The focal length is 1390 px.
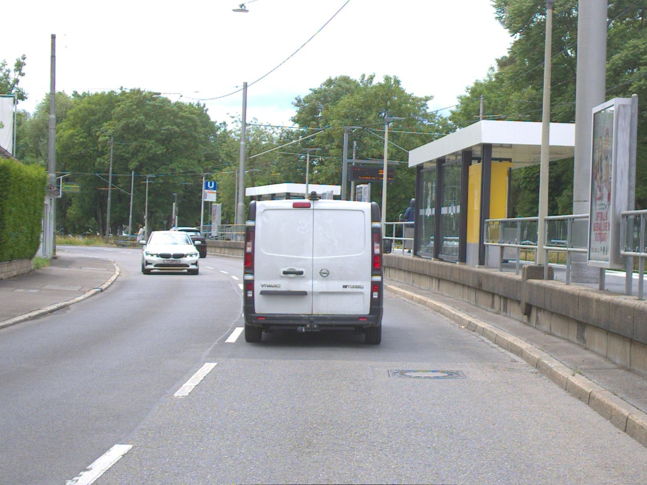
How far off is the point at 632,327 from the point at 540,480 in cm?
533

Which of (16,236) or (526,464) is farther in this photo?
(16,236)

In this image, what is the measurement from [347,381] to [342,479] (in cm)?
552

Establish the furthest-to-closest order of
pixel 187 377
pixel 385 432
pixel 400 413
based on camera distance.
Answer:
1. pixel 187 377
2. pixel 400 413
3. pixel 385 432

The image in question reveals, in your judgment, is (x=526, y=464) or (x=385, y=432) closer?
(x=526, y=464)

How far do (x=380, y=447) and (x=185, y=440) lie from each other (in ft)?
4.56

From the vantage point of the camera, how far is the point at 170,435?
10122 mm

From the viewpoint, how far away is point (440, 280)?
107 feet

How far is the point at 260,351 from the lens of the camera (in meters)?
17.4

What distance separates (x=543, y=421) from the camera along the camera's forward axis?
11331 mm

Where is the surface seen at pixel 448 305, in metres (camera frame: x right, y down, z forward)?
(2.41, 1.22, 26.83)

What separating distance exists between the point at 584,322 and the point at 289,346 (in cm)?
388

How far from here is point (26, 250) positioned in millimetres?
34649

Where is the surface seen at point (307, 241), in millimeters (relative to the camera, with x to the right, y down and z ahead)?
(-196, -9, 17546)

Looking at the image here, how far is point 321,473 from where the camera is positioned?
875cm

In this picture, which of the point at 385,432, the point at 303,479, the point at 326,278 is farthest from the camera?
the point at 326,278

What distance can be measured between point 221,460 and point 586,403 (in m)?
4.55

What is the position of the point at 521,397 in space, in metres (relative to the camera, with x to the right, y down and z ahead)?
(1.85, 1.43, 12.93)

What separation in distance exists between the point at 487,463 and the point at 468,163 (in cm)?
2113

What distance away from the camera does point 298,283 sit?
57.5 ft

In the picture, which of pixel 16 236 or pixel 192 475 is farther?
pixel 16 236

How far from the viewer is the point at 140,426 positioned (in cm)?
1062

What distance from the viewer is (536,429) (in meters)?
10.8
